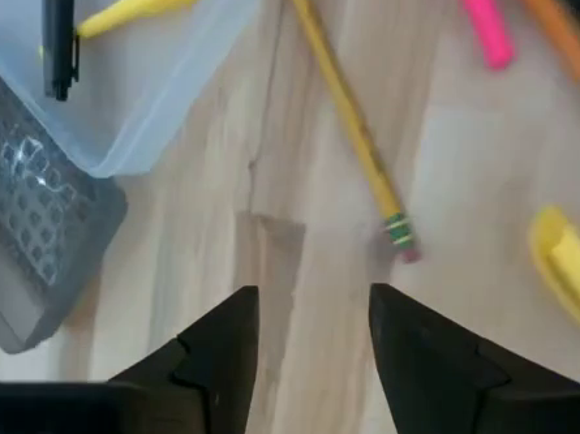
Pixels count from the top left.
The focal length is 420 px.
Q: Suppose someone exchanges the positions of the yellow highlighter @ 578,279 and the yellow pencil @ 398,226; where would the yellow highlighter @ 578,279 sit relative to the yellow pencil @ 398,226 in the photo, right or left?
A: left
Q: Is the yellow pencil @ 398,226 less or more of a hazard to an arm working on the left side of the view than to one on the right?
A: less
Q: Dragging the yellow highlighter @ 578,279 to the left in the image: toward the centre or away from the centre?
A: toward the centre
